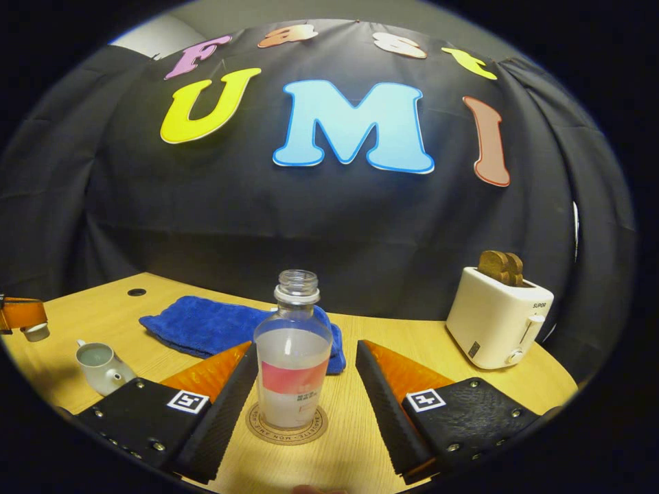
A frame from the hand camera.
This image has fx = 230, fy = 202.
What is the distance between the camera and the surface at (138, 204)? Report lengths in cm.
50.8
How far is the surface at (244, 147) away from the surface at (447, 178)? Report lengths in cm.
47.4
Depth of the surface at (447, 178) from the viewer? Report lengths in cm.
41.0
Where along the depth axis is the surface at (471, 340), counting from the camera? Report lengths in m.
0.288
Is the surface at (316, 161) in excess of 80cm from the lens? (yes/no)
No
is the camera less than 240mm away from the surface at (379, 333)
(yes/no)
No
